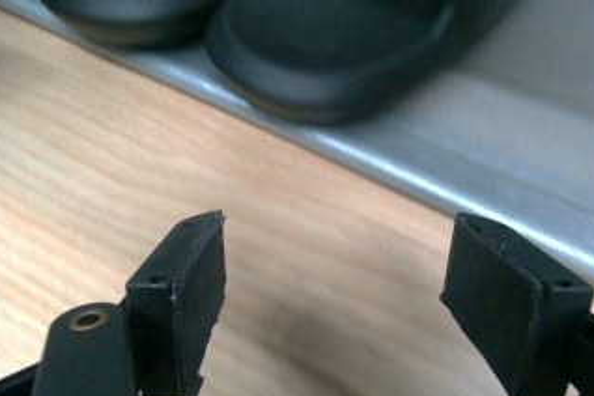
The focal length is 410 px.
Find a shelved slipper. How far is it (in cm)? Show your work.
Position in the image: (129, 23)
Endpoints: (66, 23), (206, 23)
Size in pixels = 206 - 66 = 140 px
True size ≈ 5.7 cm
Depth = focal length × true size / size in pixels = 410 × 5.7 / 140 = 16.7 cm
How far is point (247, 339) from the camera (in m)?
0.129
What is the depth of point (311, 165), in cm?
16.8
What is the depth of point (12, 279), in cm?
13.7
